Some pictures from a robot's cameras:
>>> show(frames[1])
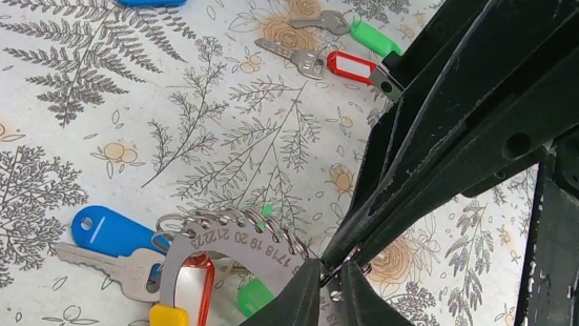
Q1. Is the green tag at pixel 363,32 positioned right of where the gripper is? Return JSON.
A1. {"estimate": true}

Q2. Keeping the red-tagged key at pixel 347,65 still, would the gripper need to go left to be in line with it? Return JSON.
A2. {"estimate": false}

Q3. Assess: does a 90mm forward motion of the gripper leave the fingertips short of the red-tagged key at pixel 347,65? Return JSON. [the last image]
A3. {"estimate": true}

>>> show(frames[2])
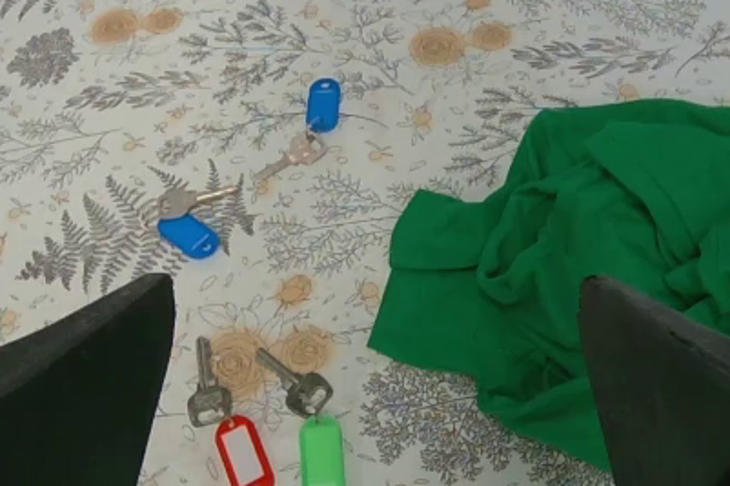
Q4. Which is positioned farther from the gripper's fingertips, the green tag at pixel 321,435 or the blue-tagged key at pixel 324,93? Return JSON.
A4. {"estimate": "blue-tagged key"}

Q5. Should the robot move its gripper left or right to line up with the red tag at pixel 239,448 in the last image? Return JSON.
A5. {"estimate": "left"}

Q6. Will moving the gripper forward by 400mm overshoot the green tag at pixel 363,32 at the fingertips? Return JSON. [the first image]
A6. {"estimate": true}

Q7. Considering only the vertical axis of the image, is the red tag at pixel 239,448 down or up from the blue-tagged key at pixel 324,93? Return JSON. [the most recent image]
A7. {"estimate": "down"}

